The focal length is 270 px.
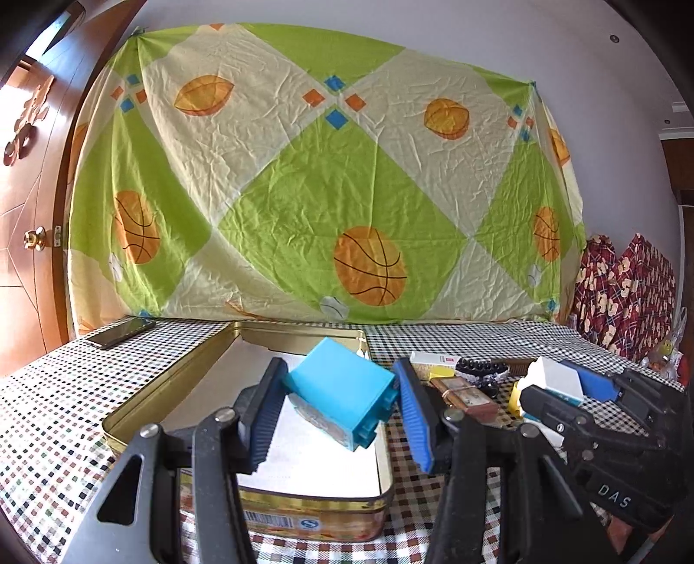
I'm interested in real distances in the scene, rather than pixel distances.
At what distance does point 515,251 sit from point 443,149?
1.030ft

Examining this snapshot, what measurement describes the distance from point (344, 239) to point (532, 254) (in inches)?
20.53

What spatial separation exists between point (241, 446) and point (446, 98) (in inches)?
28.71

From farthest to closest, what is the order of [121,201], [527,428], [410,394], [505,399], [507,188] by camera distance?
[507,188]
[121,201]
[505,399]
[410,394]
[527,428]

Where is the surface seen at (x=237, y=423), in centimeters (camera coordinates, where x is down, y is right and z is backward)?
(4.0, -3.2, -7.3)

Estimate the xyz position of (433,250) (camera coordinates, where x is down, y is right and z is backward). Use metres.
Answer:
(-0.099, 0.201, -0.533)

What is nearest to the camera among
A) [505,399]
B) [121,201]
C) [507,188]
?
[505,399]

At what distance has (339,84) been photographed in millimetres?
437

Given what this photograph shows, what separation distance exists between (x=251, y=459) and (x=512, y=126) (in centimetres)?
86.2

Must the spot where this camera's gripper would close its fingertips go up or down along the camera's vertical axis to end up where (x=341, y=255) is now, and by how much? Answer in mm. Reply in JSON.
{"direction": "up", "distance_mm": 113}

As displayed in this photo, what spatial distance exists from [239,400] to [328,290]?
442 mm

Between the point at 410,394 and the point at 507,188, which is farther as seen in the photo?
the point at 507,188

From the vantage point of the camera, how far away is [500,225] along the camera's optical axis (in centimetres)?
54.8

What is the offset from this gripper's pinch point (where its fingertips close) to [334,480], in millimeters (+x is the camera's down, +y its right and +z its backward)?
(96, -3, -26)

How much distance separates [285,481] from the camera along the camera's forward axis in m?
0.150

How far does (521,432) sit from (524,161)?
77.7 cm

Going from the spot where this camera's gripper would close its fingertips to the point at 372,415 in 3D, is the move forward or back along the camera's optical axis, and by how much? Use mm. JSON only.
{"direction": "back", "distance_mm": 37}

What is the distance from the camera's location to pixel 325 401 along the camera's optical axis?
0.096 metres

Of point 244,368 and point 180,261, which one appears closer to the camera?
point 244,368

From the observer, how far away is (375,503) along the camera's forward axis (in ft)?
0.326

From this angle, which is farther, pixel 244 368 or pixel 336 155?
pixel 336 155

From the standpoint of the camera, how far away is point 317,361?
0.111 m

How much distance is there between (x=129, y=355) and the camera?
307mm

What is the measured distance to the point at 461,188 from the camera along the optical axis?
0.519 metres

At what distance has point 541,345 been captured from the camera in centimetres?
43.3

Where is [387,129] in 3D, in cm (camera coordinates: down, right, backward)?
(-35.3, 10.1, -47.3)

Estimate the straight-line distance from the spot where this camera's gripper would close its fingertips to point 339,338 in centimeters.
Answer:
24.6
